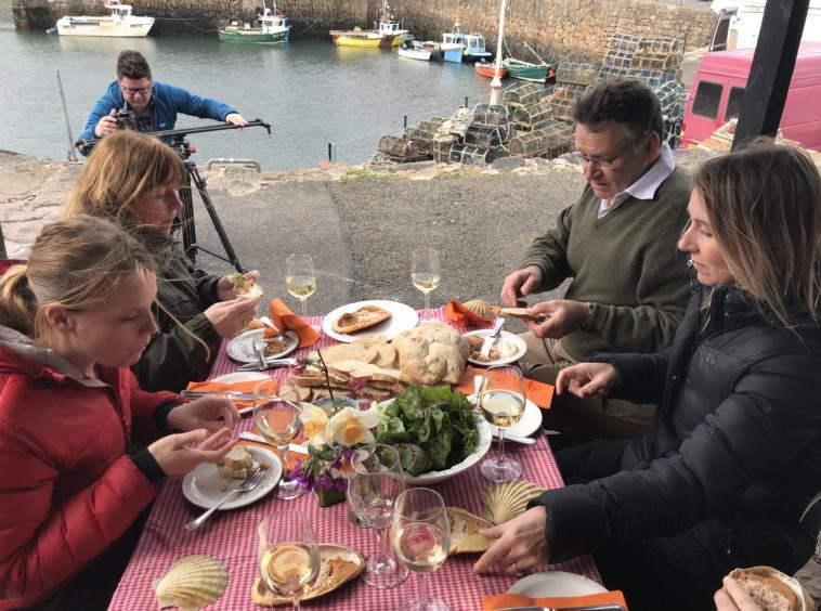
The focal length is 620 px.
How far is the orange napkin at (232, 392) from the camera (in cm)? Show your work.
Edge pixels: (186, 395), (277, 392)
Physical size across the line of sight ≈ 32.7 cm
Apparent size = √((277 − 186)² + (395 − 392)²) = 91 px
Distance = focal length × physical size ÷ apparent size = 620 × 32.7 ÷ 91 = 222.8 cm
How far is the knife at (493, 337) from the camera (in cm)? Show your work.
Edge pixels: (501, 317), (481, 357)
Physical size across the line of sight ≈ 18.2 cm
Apparent size = √((501 − 481)² + (357 − 317)²) = 45 px
Distance = focal length × physical size ÷ apparent size = 620 × 18.2 ÷ 45 = 250.8 cm
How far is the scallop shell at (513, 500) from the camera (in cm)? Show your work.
Edge pixels: (485, 517), (543, 487)
Physical size across the line of sight ≈ 17.6 cm
Apparent size = √((543 − 485)² + (517 − 487)²) = 65 px
Distance = focal length × physical size ÷ apparent size = 620 × 17.6 ÷ 65 = 167.9 cm
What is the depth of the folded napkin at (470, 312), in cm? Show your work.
Edge pixels: (445, 313), (496, 316)
Physical size across the line of sight ≈ 22.5 cm
Apparent size = √((496 − 445)² + (316 − 313)²) = 51 px
Distance = focal length × physical size ÷ apparent size = 620 × 22.5 ÷ 51 = 273.5 cm
